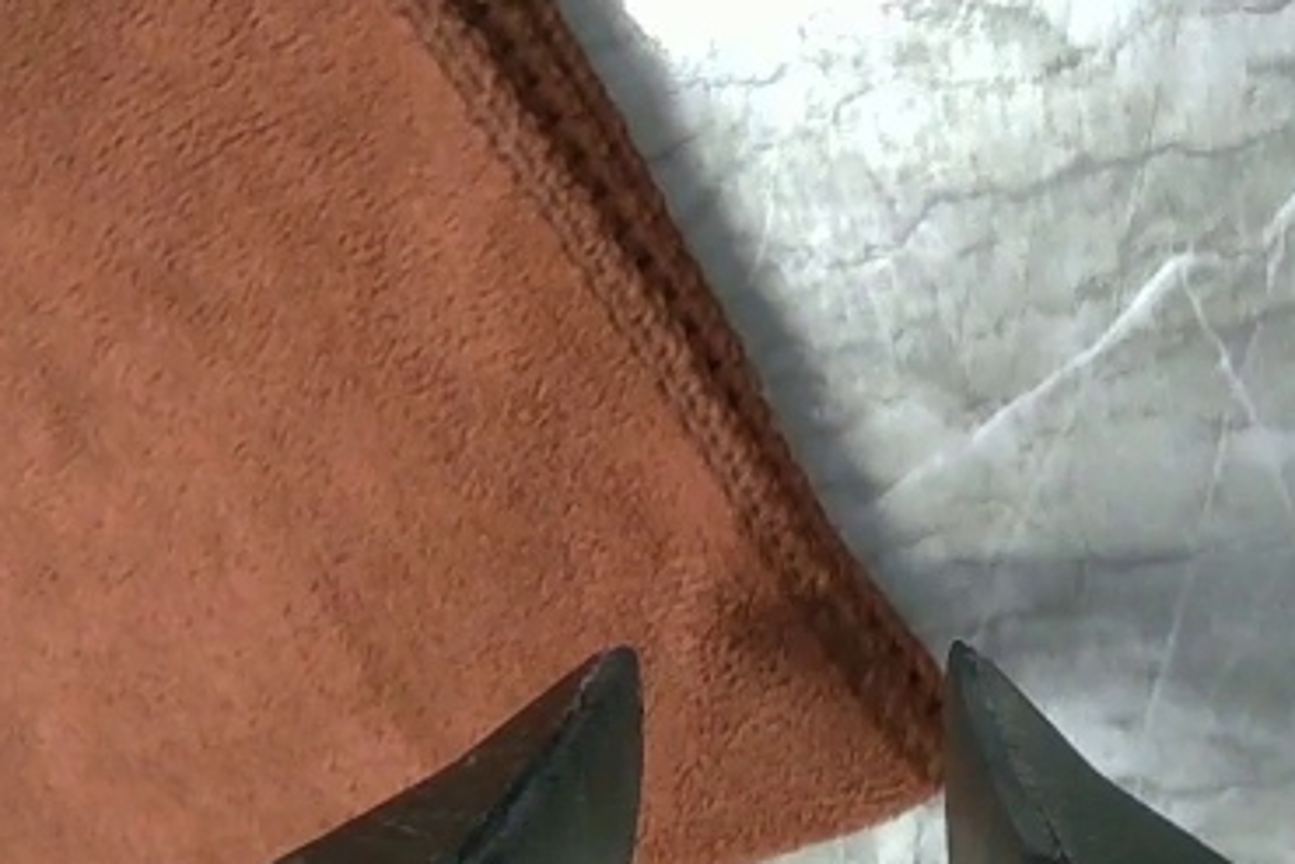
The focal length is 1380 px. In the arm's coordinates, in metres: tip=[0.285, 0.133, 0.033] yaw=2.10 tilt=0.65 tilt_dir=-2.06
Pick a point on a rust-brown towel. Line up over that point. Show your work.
Rust-brown towel: at (222, 376)
Going straight down, the gripper lands at: (839, 635)
Offset right in the picture ≈ -0.083 m
Offset up in the picture ≈ 0.025 m
Picture right, in the arm's axes = (cos(yaw), sin(yaw)) = (cos(2.10), sin(2.10)) = (-0.505, 0.863)
Picture up, in the arm's axes = (-sin(yaw), cos(yaw)) = (-0.863, -0.505)
Move = offset right × picture right + offset up × picture up = -0.083 × (-0.505, 0.863) + 0.025 × (-0.863, -0.505) = (0.020, -0.084) m
New position = tip + move = (0.285, 0.133) + (0.020, -0.084) = (0.305, 0.049) m
Distance to move = √(0.020² + (-0.084)²) = 0.086 m
Lined up before the move (within 0.02 m)? 0.086 ≥ 0.02, so no
